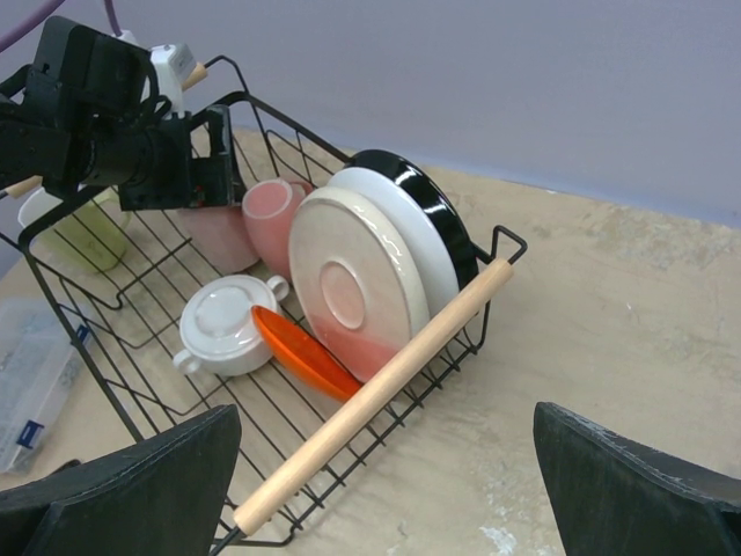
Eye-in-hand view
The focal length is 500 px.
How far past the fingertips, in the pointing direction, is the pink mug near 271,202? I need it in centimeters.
38.1 centimeters
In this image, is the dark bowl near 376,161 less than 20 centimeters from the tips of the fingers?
no
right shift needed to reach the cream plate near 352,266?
no
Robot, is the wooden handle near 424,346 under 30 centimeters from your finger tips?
yes
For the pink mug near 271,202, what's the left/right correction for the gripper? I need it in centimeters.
left: 12.2 centimeters
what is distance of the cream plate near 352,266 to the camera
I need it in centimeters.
46.7 centimeters
